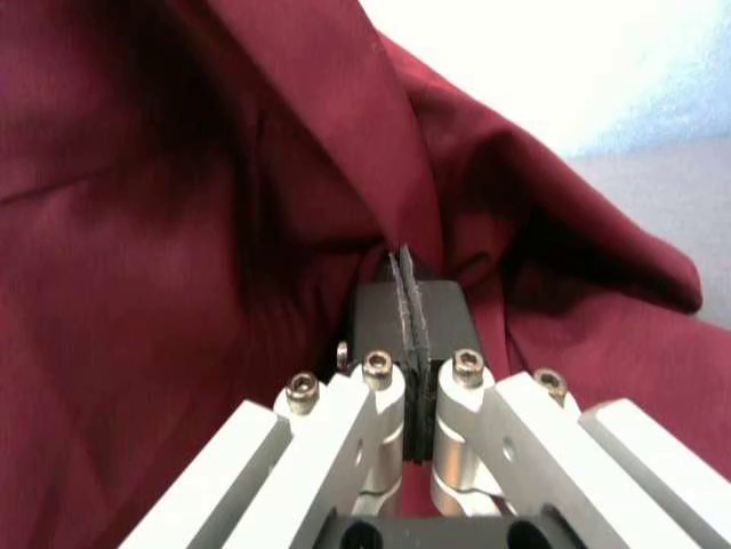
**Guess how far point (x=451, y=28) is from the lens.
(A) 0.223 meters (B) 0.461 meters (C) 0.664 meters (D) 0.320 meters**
B

